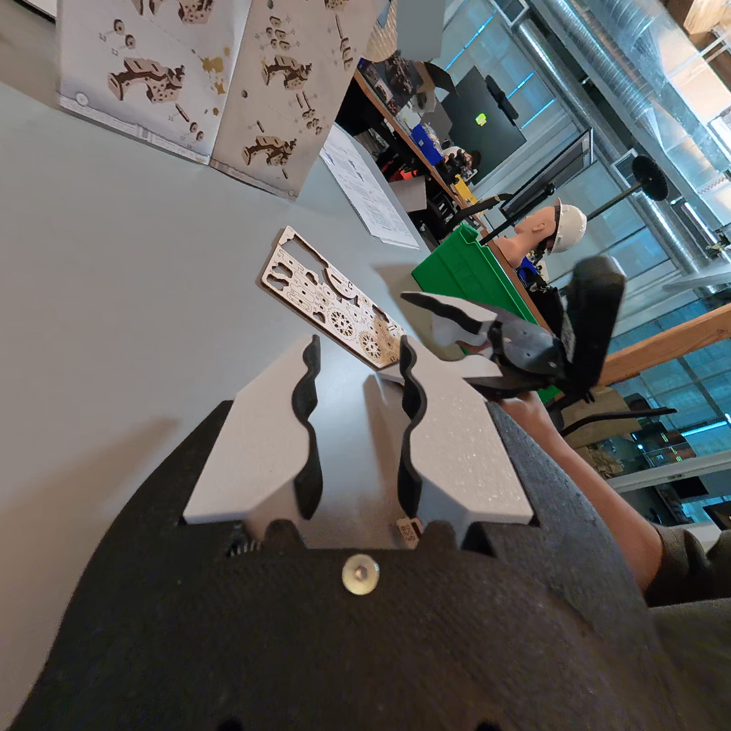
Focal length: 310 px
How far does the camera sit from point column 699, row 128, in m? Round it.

Approximately 3.1 meters

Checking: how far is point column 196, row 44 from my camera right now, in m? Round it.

Approximately 0.2 meters

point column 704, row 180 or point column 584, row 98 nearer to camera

Point column 704, row 180

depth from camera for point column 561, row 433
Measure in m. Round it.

Approximately 1.9 meters

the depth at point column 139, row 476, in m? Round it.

Approximately 0.1 meters

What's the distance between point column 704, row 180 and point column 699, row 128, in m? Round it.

Approximately 0.7 meters

